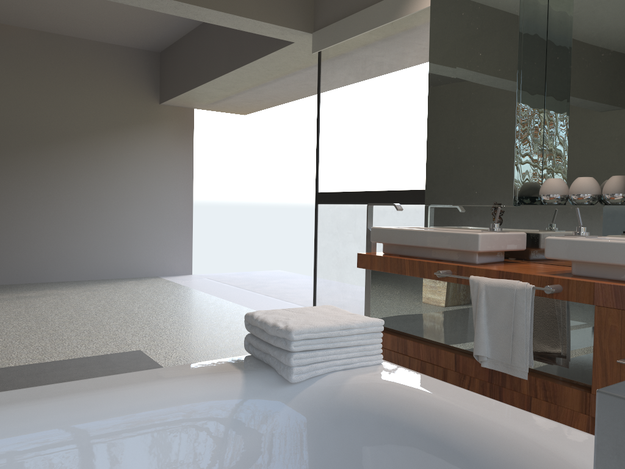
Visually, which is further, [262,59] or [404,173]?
[404,173]

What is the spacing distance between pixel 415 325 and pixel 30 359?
7.64ft

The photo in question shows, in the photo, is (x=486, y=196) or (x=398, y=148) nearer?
(x=486, y=196)

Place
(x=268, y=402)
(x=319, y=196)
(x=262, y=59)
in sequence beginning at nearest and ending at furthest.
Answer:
(x=268, y=402) < (x=319, y=196) < (x=262, y=59)

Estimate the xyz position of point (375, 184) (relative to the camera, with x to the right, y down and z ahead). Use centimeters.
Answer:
(72, -51, 622)

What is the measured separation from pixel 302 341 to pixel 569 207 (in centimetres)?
166

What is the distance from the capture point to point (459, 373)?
2.43 metres

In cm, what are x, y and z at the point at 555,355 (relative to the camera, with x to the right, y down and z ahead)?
(94, 49, 210)

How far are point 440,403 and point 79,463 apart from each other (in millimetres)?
813

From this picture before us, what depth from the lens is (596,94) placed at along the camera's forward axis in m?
2.60

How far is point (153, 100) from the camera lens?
23.6ft

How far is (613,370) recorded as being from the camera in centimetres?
187

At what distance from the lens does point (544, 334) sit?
7.01 feet

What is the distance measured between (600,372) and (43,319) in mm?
4124

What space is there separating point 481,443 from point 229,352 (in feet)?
8.61

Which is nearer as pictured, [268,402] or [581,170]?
[268,402]

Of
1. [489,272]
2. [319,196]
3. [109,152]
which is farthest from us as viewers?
[109,152]

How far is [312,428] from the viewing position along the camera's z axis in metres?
1.37

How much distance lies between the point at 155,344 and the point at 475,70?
2677 millimetres

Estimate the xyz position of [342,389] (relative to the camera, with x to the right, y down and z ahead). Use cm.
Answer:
(8, 42, 140)

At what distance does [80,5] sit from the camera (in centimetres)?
559

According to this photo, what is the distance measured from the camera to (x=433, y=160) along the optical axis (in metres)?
3.18

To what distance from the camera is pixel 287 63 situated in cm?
507
